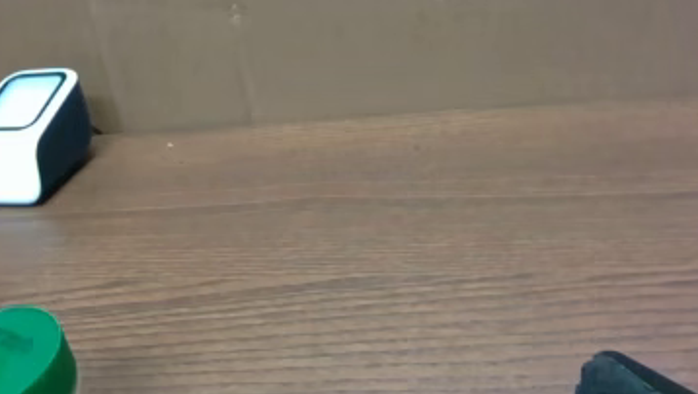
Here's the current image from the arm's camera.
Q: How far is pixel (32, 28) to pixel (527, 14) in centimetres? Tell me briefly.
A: Looks like 49.3 cm.
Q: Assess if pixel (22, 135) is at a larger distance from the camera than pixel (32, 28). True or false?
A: false
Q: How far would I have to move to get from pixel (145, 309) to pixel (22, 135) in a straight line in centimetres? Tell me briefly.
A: About 23.0 cm apart.
